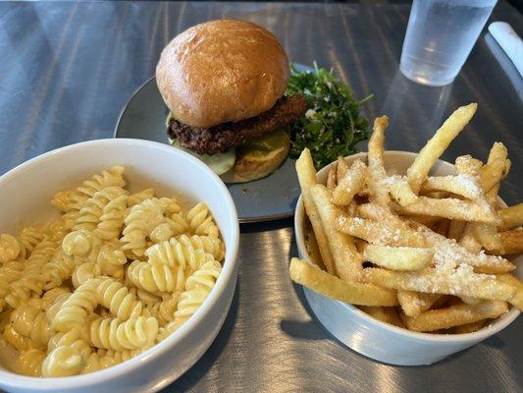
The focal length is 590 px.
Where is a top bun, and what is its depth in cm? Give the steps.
Position in the image: (222, 73)
Opposite edges: (158, 84), (287, 60)
Size in the image = √((287 − 158)² + (84 − 60)²) = 131 px
True size ≈ 9.9 cm
Depth = focal length × true size ÷ size in the image = 590 × 9.9 ÷ 131 = 44.6 cm
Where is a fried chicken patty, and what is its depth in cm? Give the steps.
Position in the image: (237, 129)
Opposite edges: (180, 142), (306, 109)
Size in the image = √((306 − 180)² + (142 − 109)²) = 130 px
True size ≈ 10.1 cm
Depth = focal length × true size ÷ size in the image = 590 × 10.1 ÷ 130 = 45.8 cm
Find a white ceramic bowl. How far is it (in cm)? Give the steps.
Position in the image: (373, 328)
Opposite edges: (322, 169), (418, 364)
Size in the image = √((418 − 322)² + (364 − 169)²) = 217 px
True size ≈ 12.2 cm
Depth = focal length × true size ÷ size in the image = 590 × 12.2 ÷ 217 = 33.2 cm
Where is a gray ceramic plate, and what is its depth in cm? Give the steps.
Position in the image: (244, 195)
Opposite edges: (127, 104), (293, 208)
Size in the image = √((293 − 127)² + (208 − 104)²) = 196 px
True size ≈ 15.0 cm
Depth = focal length × true size ÷ size in the image = 590 × 15.0 ÷ 196 = 45.2 cm
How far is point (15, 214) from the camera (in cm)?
34.4
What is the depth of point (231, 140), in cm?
44.5
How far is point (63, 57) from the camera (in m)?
0.617
